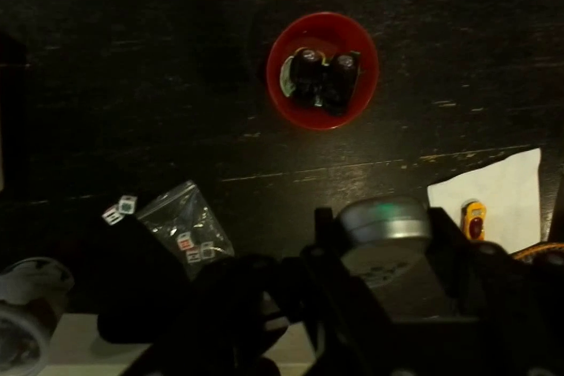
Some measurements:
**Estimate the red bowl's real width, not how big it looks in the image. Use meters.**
0.118

